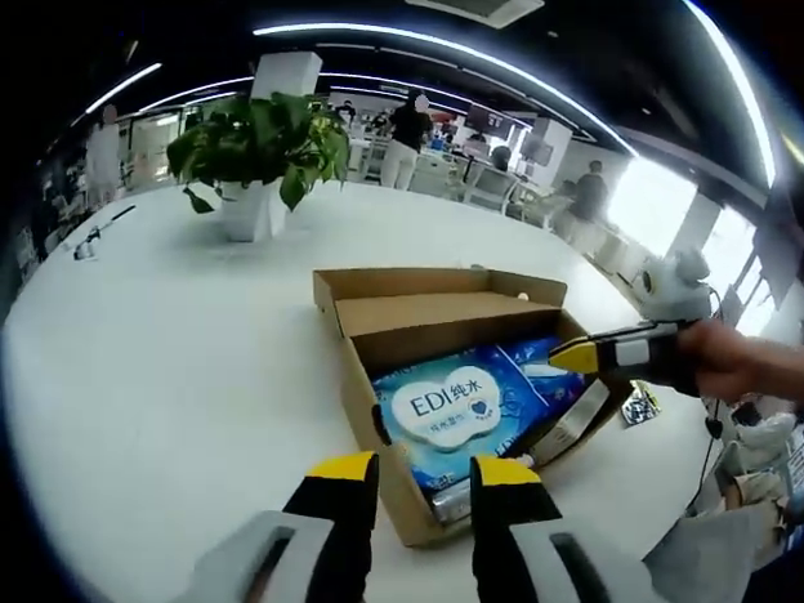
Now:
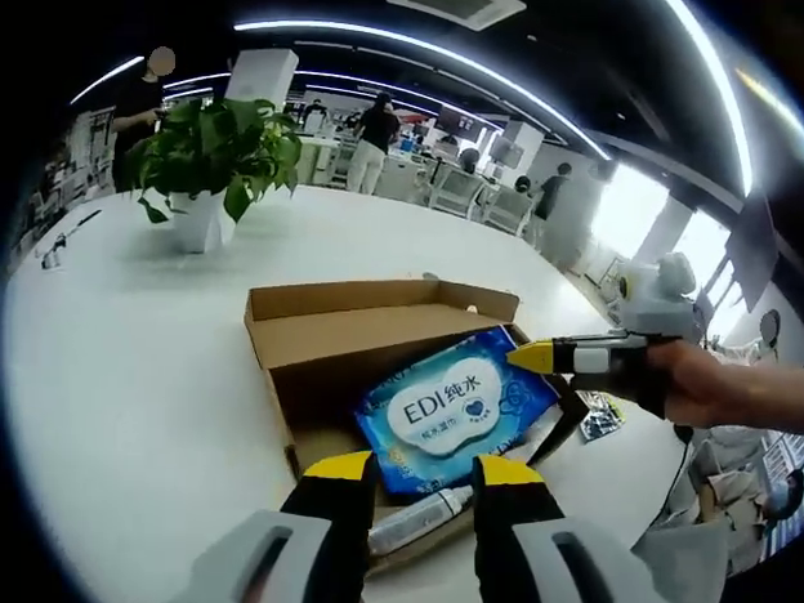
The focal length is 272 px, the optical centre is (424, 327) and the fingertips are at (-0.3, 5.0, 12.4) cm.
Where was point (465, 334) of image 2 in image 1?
[521, 315]
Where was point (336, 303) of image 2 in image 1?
[401, 287]
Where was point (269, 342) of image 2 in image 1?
[349, 314]
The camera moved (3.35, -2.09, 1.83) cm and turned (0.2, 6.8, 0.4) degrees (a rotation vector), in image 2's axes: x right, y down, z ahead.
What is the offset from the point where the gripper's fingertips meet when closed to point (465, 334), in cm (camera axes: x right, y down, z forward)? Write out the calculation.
Match in image 1: (521, 315)
Lens distortion: too large to triangulate
Estimated depth ≈ 28.7 cm
Right of the camera = (x - centre x) * depth / focal length = (465 - 424) * 28.7 / 272 = 4.3 cm
Down from the camera = (y - centre y) * depth / focal length = (334 - 327) * 28.7 / 272 = 0.7 cm
Offset = (right, down, depth) - fingertips = (4.3, 0.7, 28.7) - (-0.3, 5.0, 12.4) = (4.6, -4.3, 16.3) cm
Between the fingers? no
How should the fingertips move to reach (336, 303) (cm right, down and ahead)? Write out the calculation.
Match in image 1: (401, 287)
Lens distortion: too large to triangulate
Estimated depth ≈ 34.5 cm
Right of the camera ≈ -11.5 cm
Down from the camera ≈ -3.2 cm
Offset = (right, down, depth) - fingertips = (-11.5, -3.2, 34.5) - (-0.3, 5.0, 12.4) = (-11.2, -8.2, 22.1) cm
Between the fingers? no
